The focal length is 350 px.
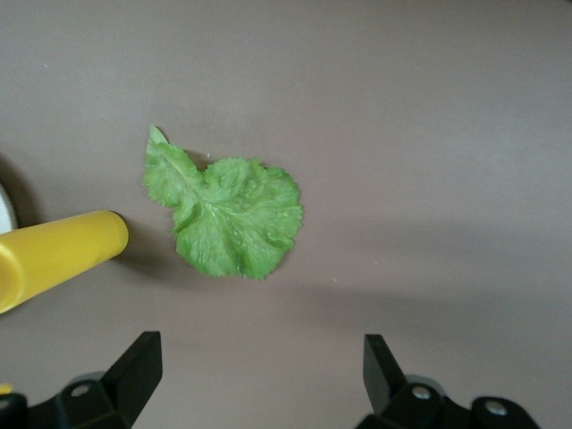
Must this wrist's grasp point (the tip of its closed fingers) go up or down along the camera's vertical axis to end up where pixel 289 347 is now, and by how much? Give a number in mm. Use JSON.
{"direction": "down", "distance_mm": 74}

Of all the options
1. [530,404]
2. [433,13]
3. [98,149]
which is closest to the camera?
[433,13]

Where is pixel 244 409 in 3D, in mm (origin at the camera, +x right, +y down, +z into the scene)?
(-46, 205, 363)

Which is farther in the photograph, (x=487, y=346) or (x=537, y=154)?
(x=487, y=346)

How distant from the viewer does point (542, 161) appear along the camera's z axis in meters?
0.314

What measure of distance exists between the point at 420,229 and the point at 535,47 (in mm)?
186

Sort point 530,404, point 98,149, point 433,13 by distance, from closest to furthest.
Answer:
point 433,13, point 98,149, point 530,404

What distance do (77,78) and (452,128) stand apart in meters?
0.348

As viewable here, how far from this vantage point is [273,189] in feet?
1.046

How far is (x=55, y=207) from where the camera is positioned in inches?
13.29

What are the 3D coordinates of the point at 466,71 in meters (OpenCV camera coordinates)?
(0.159, -0.128, 0.305)

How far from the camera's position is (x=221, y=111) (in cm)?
31.8

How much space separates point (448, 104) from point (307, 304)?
229mm

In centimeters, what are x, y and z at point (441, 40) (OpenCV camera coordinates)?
(13.5, -15.4, 30.2)

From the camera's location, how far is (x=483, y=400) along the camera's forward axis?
0.099 meters

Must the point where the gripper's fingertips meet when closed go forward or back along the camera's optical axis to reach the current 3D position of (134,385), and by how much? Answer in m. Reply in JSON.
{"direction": "back", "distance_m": 0.040}

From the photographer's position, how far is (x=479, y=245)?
32.8 centimetres

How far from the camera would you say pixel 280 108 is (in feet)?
1.035

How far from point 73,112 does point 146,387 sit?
29.1cm

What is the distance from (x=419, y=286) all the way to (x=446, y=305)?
1.31 inches

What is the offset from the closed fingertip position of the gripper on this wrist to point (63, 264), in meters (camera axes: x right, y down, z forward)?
(-0.148, -0.026, 0.078)

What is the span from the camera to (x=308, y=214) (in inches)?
12.98

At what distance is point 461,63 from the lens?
0.998ft

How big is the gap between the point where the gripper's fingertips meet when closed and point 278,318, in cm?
18.7

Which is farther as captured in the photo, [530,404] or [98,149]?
[530,404]

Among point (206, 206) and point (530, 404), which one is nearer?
point (206, 206)

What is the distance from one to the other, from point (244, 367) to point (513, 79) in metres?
0.375
